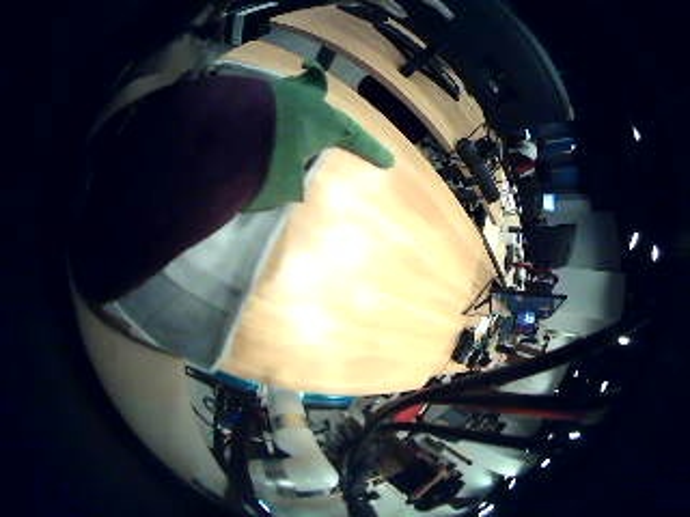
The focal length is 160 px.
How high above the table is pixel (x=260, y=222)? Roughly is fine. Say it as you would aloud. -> Three centimetres.
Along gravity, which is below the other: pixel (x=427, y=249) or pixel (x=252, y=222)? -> Pixel (x=427, y=249).
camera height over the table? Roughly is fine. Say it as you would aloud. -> Thirty-three centimetres.
